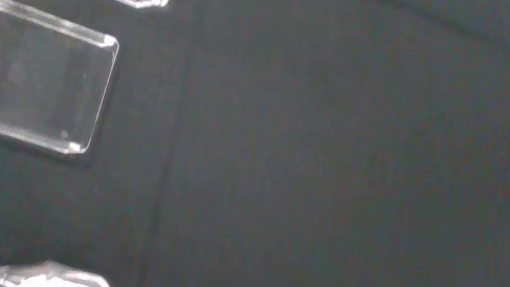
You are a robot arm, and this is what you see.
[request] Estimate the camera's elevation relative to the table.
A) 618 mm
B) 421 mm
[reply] B
